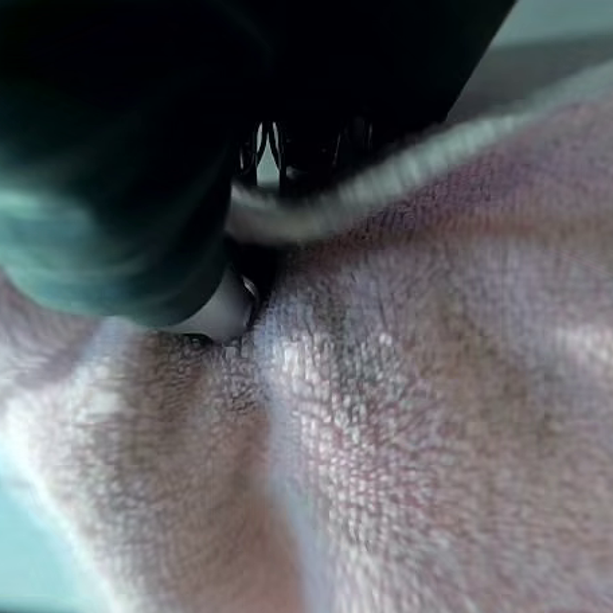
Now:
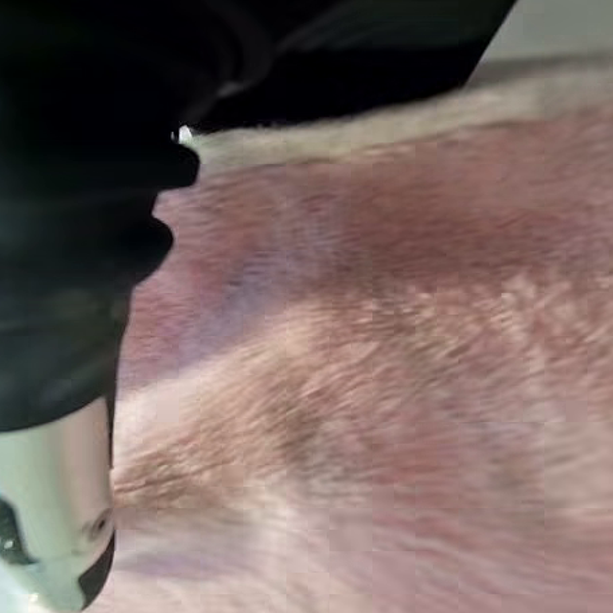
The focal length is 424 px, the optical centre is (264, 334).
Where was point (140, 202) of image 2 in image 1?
on the gripper
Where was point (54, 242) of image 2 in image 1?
on the gripper
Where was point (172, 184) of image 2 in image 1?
on the gripper
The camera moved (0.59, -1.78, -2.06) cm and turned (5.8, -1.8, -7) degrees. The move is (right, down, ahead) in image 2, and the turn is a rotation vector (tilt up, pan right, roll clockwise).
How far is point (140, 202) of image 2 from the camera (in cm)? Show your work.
Same point in image 1: it moves with the camera, so can't triangulate
Depth by eye: about 7.1 cm
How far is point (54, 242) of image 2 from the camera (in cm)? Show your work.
Same point in image 1: it moves with the camera, so can't triangulate
Depth by eye: about 6.3 cm
